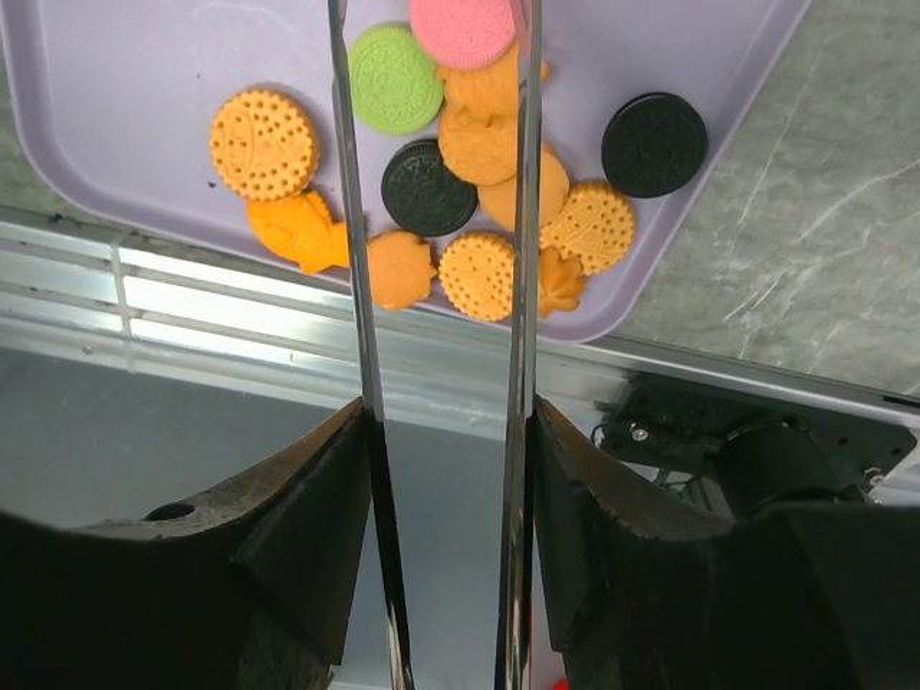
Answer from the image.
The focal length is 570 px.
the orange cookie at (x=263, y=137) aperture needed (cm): 5
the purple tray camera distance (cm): 25
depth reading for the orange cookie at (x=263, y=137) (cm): 25
